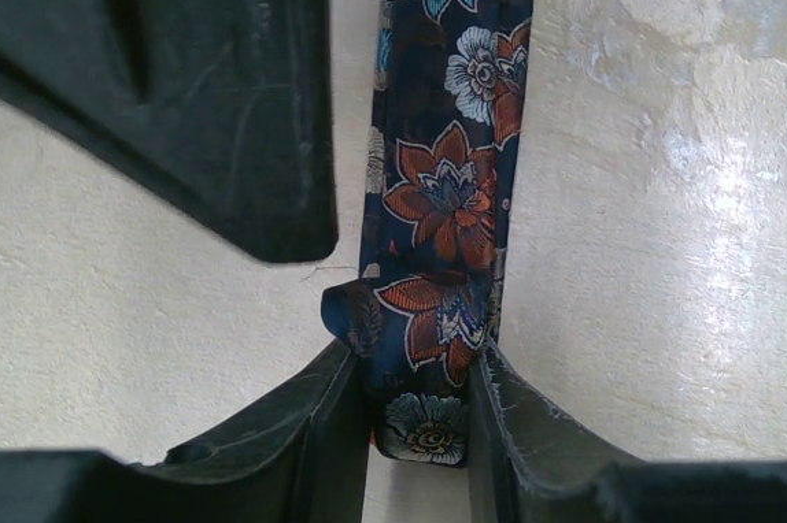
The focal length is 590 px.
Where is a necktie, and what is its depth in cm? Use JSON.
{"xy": [410, 314], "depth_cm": 11.8}
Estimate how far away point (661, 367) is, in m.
0.154
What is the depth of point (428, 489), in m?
0.156
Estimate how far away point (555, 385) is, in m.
0.156
